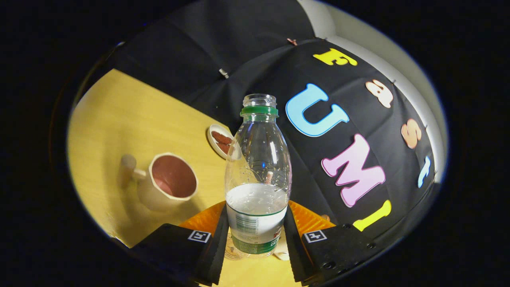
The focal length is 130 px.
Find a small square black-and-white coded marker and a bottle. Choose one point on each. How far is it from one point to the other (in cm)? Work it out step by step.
Small square black-and-white coded marker: at (199, 236), depth ≈ 6.0 cm
Bottle: at (259, 170), depth ≈ 9.5 cm
Gap across the image ≈ 6.3 cm
Depth gap = 9.5 − 6.0 = 3.5 cm
Distance = √(gap across the image² + depth gap²) = √(6.3² + 3.5²) = 7.2 cm
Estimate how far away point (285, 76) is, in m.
0.80
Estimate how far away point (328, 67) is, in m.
0.69
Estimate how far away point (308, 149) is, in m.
0.64
